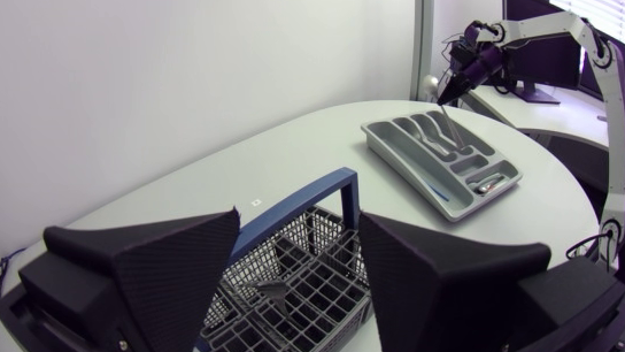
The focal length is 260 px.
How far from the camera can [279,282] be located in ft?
0.639

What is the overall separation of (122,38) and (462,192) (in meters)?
0.820

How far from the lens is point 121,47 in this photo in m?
0.421

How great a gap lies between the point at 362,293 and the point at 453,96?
0.465 m

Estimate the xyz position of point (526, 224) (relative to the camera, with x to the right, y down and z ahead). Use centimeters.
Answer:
(44.4, 11.6, 40.1)

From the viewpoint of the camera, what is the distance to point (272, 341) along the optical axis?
0.690 feet

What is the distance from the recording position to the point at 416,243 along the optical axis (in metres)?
0.063

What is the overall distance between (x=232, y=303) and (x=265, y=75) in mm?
659

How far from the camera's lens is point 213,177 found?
611 mm

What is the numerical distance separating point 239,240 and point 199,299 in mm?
104

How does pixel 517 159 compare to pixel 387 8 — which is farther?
pixel 387 8

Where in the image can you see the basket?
[291, 300]

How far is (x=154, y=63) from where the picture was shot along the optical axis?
1.641 ft

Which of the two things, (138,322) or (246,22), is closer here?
(138,322)

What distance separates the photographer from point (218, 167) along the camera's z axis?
0.647 m

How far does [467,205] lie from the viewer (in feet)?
1.506

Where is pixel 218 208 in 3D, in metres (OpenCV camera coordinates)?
(-0.197, 0.072, 0.522)

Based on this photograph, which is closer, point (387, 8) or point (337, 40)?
point (337, 40)
